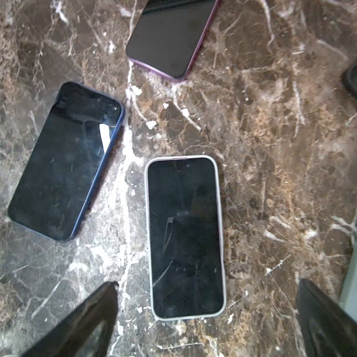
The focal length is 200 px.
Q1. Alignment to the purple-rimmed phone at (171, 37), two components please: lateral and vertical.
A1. Left 1.4 inches; up 4.6 inches

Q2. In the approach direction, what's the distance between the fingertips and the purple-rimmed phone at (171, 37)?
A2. 7.8 inches

